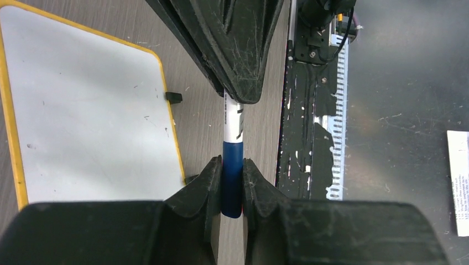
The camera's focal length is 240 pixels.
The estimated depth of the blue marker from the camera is 5 in.
